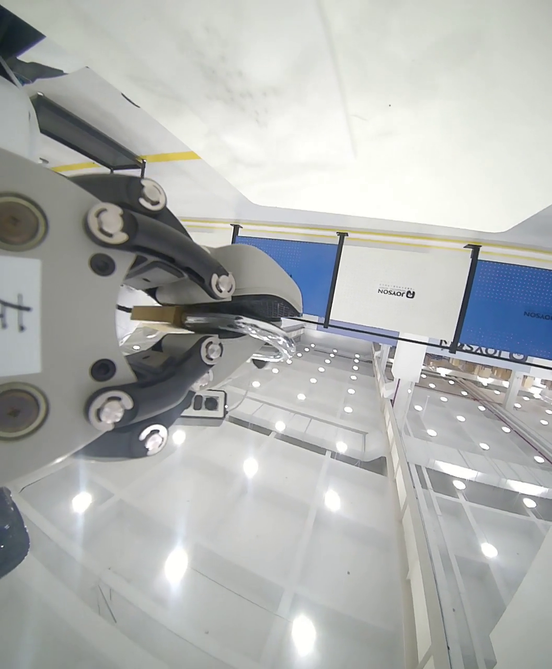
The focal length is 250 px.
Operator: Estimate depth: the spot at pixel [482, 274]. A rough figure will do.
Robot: Roughly 2.6 m from the viewpoint.
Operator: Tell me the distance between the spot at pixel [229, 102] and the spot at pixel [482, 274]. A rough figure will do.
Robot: That's roughly 3.3 m.
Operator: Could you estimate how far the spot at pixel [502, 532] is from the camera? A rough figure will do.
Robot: Depth: 6.3 m.
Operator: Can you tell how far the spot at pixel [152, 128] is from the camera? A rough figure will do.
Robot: Somewhere near 1.6 m.
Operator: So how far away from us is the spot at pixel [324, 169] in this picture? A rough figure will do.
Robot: Depth: 0.4 m.
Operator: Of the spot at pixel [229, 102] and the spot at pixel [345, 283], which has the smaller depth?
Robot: The spot at pixel [229, 102] sits closer.
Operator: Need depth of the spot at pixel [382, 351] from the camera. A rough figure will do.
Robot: I'd say 12.5 m.
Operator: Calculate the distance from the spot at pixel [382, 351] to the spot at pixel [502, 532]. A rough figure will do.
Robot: Roughly 7.8 m in a straight line.
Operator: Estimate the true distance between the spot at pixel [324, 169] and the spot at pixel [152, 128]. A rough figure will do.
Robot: Just about 1.8 m.
